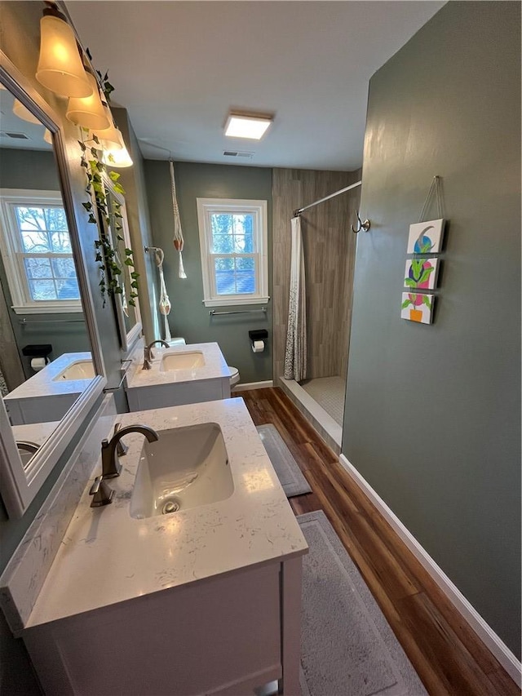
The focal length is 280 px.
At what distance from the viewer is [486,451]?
110cm

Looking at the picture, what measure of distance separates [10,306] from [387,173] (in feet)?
5.76

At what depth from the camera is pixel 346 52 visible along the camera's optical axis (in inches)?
55.3

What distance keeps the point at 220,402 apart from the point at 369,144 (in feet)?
5.61

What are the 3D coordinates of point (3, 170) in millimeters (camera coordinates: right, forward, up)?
(-597, 641, 411)

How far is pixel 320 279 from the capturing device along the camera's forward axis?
136 inches

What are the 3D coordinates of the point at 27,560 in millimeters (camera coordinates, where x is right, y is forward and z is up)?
(-501, 592, -457)

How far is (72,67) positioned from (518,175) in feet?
4.78

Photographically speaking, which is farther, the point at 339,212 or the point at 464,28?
the point at 339,212

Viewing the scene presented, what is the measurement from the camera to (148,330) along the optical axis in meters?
2.36

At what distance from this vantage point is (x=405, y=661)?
111 centimetres

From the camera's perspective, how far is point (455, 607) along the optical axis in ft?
4.16

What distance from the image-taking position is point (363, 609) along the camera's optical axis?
4.16 ft

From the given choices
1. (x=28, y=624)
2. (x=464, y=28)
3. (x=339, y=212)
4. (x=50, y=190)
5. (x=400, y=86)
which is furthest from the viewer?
(x=339, y=212)

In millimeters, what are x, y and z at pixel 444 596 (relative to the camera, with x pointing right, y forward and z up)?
(872, 1314, -1185)

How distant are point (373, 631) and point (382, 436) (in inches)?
34.9

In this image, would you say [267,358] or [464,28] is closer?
[464,28]

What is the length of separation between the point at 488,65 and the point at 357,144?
5.59 feet

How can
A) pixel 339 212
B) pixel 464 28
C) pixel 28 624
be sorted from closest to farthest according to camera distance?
pixel 28 624 < pixel 464 28 < pixel 339 212

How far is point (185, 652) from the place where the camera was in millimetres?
729

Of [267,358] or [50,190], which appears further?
[267,358]

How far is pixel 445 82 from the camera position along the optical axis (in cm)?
114

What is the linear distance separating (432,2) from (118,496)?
2.23 m
